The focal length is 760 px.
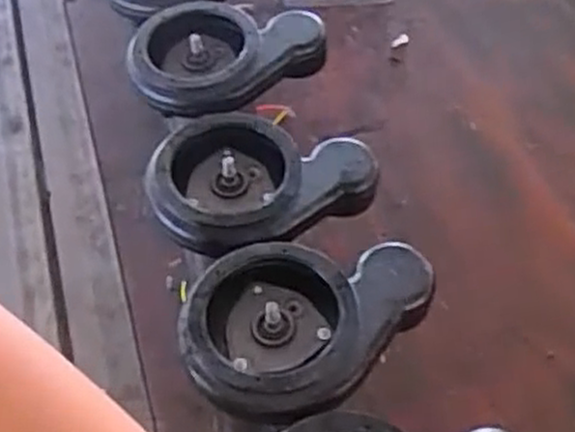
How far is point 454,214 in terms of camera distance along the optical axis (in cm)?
75.9

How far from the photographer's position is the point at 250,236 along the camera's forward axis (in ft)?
1.74

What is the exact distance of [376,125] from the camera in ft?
2.74

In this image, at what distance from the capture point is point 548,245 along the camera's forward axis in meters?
0.73

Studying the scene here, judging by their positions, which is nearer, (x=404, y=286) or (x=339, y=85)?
(x=404, y=286)

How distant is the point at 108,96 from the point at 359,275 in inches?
20.10

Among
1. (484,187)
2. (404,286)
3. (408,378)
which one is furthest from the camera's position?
(484,187)

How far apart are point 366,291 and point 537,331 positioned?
26.1 cm

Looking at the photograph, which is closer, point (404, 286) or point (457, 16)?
point (404, 286)

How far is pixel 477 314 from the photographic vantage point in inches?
27.41

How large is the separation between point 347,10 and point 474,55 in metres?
0.19

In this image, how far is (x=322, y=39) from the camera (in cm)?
66.8

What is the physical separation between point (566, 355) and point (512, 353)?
4.7 cm

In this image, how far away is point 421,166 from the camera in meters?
0.80

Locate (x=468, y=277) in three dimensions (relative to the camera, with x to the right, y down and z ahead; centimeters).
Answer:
(17.3, 5.8, 71.8)

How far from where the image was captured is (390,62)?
901 mm

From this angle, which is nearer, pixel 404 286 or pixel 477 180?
pixel 404 286

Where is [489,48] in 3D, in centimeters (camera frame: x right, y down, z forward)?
(24.2, -20.0, 88.8)

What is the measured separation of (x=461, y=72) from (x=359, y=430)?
21.36 inches

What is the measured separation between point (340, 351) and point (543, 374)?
281 mm

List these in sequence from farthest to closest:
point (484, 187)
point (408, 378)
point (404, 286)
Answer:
1. point (484, 187)
2. point (408, 378)
3. point (404, 286)

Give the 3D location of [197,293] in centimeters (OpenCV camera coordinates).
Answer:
(-5.8, 5.0, 49.7)

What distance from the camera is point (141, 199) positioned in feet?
2.52
